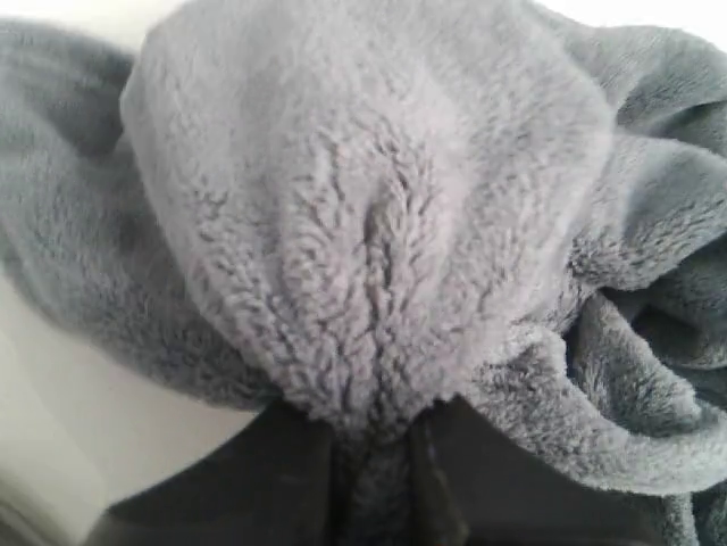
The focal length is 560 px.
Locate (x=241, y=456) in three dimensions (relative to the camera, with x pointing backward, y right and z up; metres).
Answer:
(-0.070, -0.015, -0.026)

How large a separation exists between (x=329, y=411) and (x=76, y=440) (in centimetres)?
14.1

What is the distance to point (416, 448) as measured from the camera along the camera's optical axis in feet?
0.258

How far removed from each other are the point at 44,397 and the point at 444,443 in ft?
0.537

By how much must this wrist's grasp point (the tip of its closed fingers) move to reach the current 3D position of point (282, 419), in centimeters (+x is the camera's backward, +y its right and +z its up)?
(3.8, -1.3, 0.9)

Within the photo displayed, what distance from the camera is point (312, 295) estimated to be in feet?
0.280

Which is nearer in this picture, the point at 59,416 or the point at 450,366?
the point at 450,366

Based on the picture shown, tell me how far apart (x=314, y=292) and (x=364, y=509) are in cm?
3.4

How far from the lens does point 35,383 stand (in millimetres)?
188

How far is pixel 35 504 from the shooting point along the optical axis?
0.178 m

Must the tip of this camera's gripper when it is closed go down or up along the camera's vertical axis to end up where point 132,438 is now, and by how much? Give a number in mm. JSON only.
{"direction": "down", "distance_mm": 29}

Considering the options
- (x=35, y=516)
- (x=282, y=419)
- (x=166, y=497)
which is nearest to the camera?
(x=166, y=497)

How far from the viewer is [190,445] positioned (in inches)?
7.51

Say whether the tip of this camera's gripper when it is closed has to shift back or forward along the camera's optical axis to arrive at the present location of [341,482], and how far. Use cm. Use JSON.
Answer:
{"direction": "back", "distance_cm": 3.4}

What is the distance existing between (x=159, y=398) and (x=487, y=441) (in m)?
0.148

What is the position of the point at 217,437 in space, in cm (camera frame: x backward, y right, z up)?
(-19.2, -4.9, -6.4)

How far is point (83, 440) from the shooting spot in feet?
0.612

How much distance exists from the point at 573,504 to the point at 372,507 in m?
0.037

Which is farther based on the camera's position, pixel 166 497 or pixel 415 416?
pixel 415 416

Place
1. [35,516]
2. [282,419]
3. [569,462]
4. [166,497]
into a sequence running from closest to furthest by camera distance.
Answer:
[166,497] → [282,419] → [569,462] → [35,516]

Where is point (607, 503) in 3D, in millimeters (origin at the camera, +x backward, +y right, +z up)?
(-59, 25, -26)

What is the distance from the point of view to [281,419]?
0.082m

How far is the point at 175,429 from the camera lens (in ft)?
0.629

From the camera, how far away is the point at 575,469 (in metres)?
0.121

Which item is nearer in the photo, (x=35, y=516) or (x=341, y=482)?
(x=341, y=482)

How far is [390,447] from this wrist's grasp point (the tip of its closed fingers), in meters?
0.033
